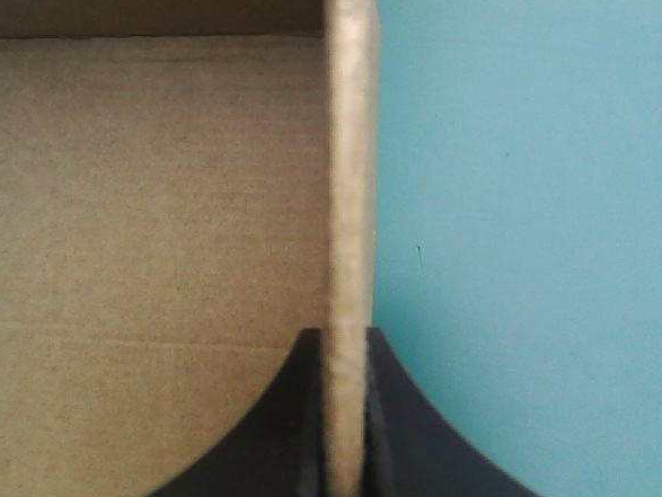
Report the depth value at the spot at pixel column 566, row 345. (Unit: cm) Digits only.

33.5

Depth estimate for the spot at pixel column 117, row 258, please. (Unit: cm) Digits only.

18.4

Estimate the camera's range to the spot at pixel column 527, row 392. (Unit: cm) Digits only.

33.2

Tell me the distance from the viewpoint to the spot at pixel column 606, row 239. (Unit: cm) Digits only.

34.7

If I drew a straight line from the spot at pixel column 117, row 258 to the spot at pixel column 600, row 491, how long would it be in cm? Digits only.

28.4

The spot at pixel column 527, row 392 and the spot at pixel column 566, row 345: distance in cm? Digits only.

3.7

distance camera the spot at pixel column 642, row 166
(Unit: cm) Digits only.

35.4

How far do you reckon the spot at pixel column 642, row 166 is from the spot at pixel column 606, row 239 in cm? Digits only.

5.5

